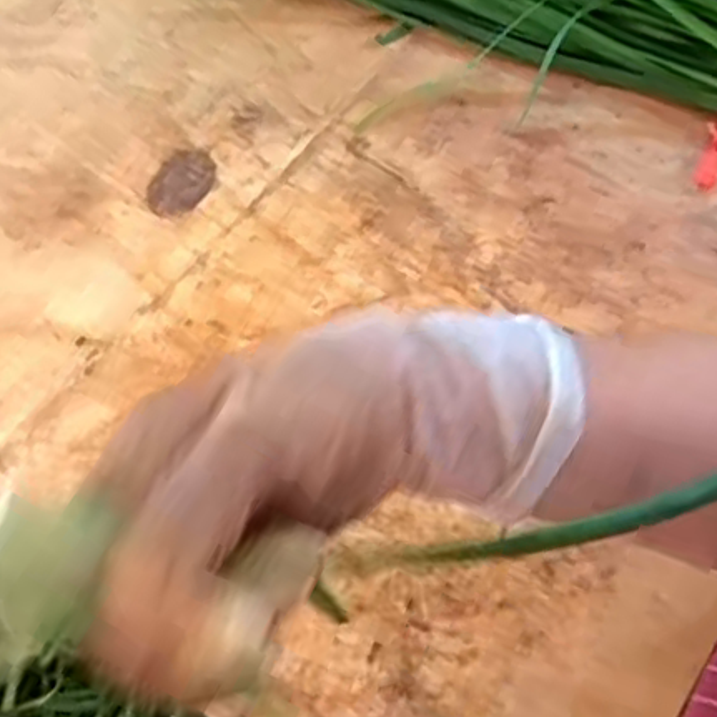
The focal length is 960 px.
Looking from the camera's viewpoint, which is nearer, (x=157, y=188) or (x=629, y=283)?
(x=629, y=283)

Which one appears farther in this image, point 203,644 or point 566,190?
point 566,190

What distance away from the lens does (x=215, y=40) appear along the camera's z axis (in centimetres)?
58.8

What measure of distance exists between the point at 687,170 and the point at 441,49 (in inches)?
6.55

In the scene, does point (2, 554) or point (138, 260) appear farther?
point (138, 260)

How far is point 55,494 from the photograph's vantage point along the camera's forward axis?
471 mm

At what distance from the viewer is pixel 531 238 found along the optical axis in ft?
1.629

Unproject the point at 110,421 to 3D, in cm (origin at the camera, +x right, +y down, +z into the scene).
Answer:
(-11.7, 2.8, 48.1)

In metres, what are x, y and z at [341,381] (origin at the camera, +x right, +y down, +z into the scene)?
(-0.004, 0.005, 0.253)

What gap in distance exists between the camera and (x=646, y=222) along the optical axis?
1.612 feet

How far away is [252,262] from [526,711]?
25.2cm

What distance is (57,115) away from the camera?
581 mm

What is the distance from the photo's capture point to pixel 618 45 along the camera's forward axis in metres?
0.521

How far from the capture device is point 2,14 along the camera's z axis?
0.632 metres

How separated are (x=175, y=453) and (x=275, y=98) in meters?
0.379

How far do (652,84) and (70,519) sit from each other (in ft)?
1.410

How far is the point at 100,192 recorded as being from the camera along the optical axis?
548 mm

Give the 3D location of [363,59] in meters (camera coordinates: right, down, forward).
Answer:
(0.002, -0.180, 0.564)

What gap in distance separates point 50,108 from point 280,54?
14.0cm

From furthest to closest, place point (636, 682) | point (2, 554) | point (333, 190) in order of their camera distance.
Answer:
point (333, 190) > point (636, 682) > point (2, 554)

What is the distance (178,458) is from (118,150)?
38.0 cm

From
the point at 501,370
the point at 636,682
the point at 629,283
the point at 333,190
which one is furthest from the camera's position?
the point at 333,190

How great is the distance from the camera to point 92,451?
1.565ft
